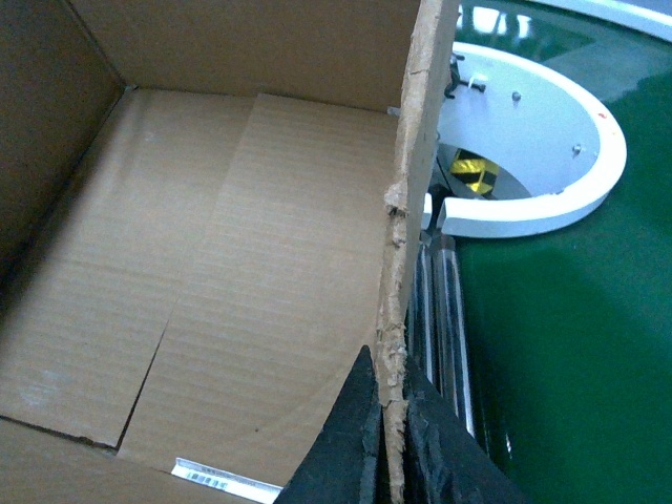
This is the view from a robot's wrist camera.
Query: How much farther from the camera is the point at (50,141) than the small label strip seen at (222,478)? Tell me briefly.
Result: Just about 8.3 cm.
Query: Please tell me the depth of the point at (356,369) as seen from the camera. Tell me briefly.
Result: Maybe 8.3 cm.
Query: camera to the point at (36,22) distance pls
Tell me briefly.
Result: About 30.2 cm.
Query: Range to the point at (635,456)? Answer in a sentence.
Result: It's 39.5 cm away.
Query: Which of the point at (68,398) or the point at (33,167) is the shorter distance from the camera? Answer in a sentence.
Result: That's the point at (68,398).
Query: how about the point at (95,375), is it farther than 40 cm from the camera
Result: No
